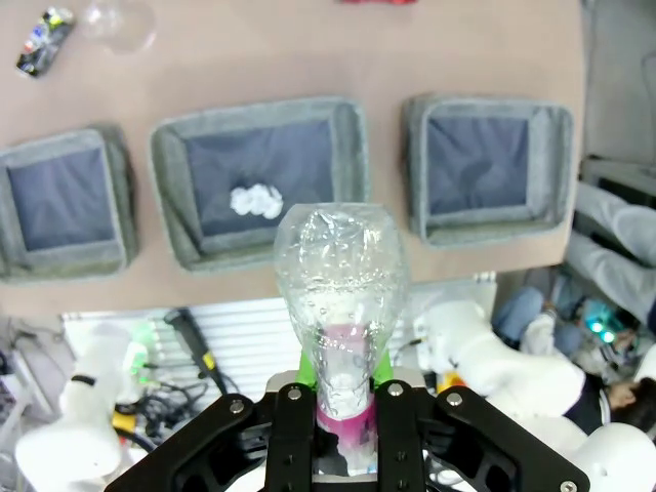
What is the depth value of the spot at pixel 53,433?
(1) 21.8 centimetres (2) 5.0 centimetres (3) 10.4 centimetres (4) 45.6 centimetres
4

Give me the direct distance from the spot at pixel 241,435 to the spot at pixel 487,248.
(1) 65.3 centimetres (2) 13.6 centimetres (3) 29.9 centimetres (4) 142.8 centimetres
1

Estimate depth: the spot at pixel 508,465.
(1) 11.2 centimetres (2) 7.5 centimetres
2

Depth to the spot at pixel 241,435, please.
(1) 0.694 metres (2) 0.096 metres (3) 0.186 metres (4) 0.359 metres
2

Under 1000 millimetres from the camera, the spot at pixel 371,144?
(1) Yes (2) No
1

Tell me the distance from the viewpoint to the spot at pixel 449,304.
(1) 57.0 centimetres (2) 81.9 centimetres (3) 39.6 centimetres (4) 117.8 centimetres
2

